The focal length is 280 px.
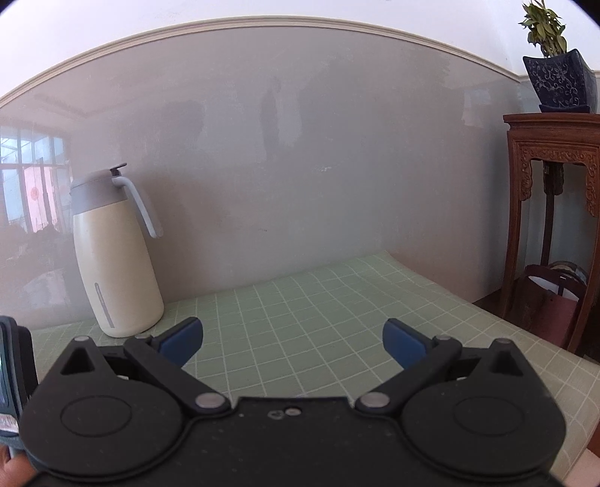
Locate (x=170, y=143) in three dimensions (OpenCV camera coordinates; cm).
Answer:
(-22.1, -19.9, 43.9)

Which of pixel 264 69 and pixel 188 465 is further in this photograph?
pixel 264 69

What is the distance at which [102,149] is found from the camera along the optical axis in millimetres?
402

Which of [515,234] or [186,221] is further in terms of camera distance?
[515,234]

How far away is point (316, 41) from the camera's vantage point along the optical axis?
0.454 meters

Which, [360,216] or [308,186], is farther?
[360,216]

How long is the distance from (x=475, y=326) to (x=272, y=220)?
39.0 centimetres

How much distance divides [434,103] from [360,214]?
363mm

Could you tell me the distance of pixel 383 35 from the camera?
1.584 feet

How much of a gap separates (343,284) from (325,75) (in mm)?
415

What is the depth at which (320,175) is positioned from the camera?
0.530 meters

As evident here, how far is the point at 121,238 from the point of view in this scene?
0.354 m

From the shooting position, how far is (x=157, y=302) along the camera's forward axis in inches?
16.32

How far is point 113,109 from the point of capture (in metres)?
0.388

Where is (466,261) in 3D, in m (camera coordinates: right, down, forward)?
(0.503, 0.020, 0.704)

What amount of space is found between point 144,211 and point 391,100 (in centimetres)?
54.5

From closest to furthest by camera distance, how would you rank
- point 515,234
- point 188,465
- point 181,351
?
point 188,465 < point 181,351 < point 515,234

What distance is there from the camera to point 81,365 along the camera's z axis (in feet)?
0.217

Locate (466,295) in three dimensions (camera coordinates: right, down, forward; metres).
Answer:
(0.532, 0.125, 0.738)

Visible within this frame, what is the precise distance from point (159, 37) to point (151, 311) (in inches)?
20.08

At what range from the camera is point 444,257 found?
672mm

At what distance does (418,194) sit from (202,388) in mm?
652

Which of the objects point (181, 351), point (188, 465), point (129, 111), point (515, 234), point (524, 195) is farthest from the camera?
point (515, 234)
